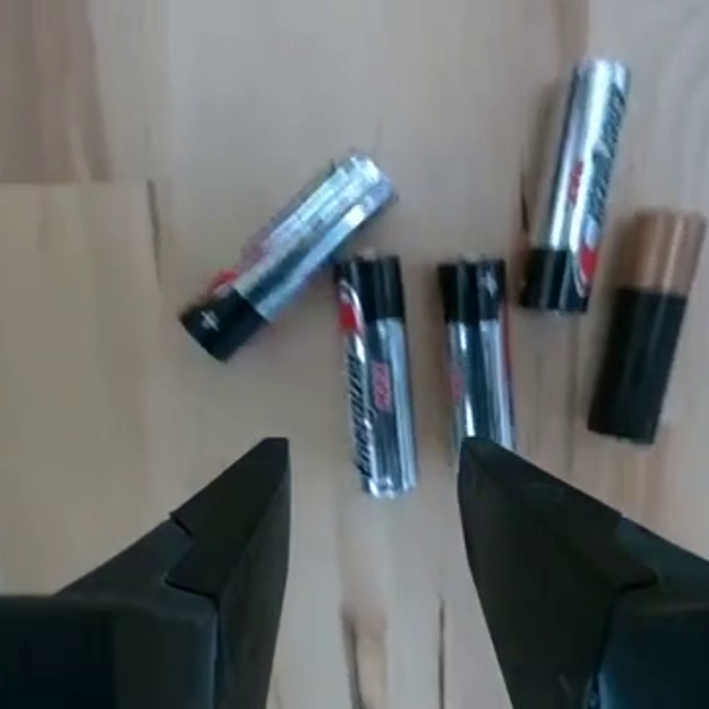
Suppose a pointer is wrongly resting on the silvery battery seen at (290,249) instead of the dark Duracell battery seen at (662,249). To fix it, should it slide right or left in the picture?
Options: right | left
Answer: right
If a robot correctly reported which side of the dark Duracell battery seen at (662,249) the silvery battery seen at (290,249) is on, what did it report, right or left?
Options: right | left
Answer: left
